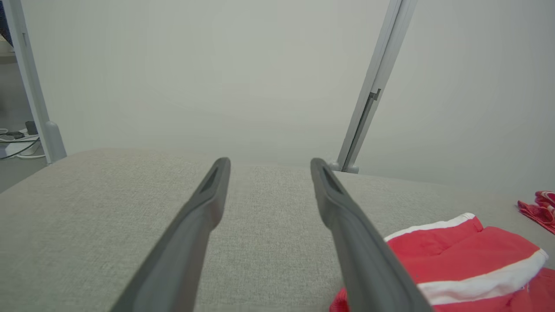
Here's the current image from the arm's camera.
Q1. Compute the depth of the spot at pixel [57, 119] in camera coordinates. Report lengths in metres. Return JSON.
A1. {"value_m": 0.696}

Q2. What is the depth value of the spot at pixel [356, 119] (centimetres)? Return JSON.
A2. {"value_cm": 67.6}

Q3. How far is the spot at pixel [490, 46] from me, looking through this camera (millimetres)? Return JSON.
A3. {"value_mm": 575}

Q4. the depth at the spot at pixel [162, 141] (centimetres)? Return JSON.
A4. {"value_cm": 71.5}

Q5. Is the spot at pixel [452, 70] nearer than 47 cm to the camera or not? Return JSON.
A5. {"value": false}

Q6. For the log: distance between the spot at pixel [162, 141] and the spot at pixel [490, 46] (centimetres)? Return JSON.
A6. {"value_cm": 103.8}

